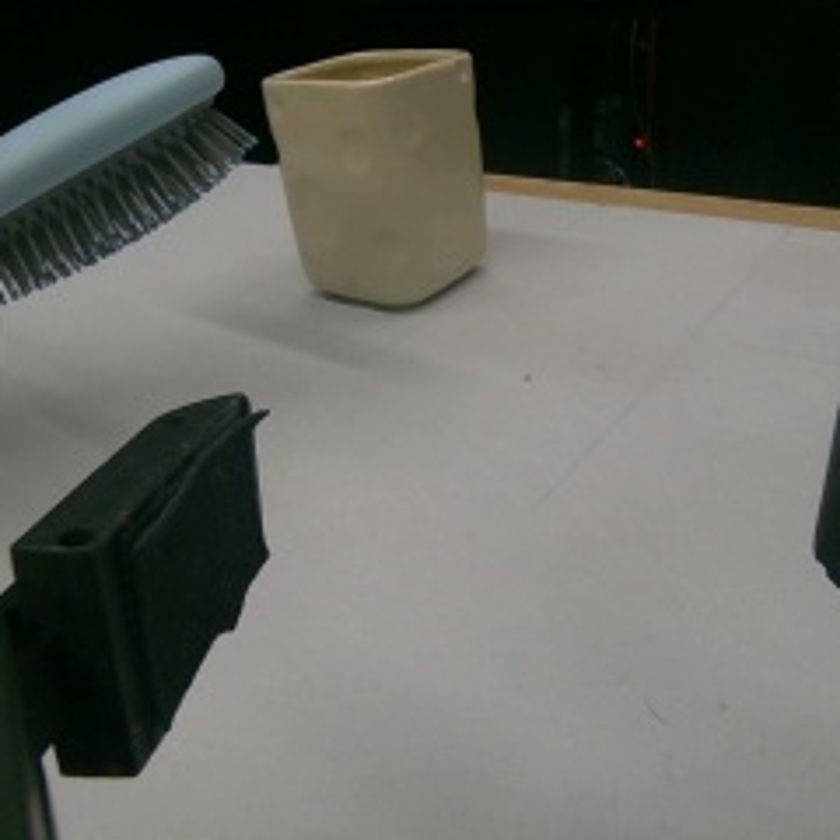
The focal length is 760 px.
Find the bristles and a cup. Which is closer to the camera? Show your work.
Bristles: pixel (99, 218), depth ≈ 24.5 cm
Cup: pixel (383, 166), depth ≈ 33.4 cm
Depths: 24.5 < 33.4
Closer: bristles
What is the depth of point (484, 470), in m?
0.261
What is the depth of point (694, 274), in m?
0.385
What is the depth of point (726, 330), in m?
0.331
